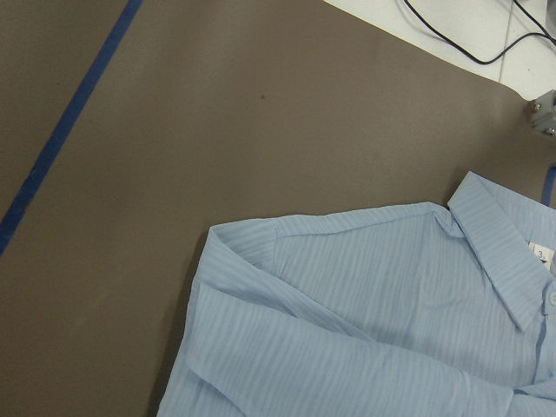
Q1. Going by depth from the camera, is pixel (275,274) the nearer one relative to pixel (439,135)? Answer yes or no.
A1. yes

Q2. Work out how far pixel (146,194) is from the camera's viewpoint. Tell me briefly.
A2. The camera is 0.285 meters from pixel (146,194).

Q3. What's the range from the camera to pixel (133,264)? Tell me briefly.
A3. 0.271 meters or so.

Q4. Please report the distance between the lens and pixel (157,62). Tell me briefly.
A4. 0.311 meters.

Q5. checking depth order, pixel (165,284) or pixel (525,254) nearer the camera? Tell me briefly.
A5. It's pixel (165,284).

